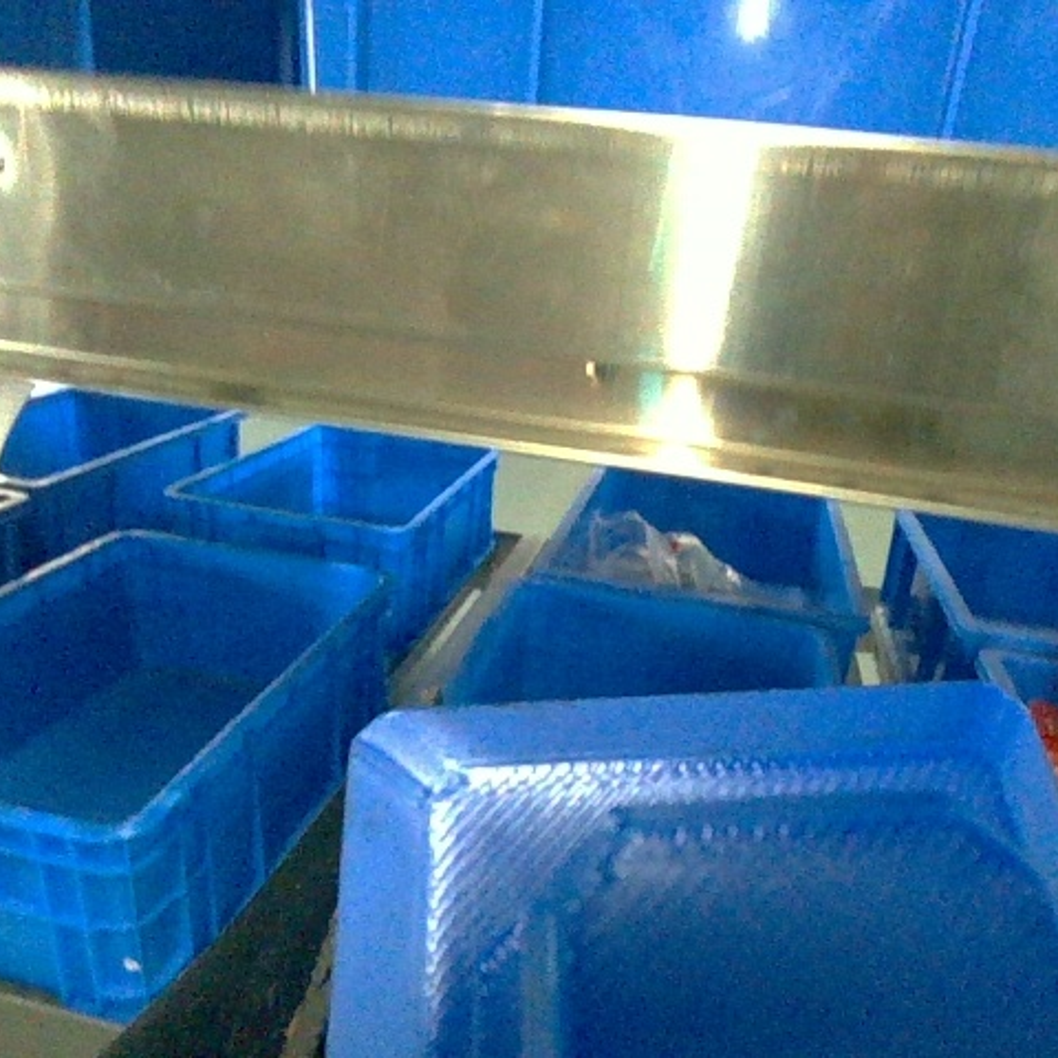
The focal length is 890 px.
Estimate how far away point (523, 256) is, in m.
0.261
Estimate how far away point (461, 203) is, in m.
0.259
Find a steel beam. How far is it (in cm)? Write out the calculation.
Pixel: (554, 285)
Opposite edges: (535, 452), (572, 112)
Apparent span = √((572 − 535)² + (452 − 112)²) = 342 px
Actual span ≈ 9.9 cm
Distance from the camera = focal length × actual span / apparent span = 890 × 9.9 / 342 = 25.8 cm
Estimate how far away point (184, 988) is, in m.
0.064
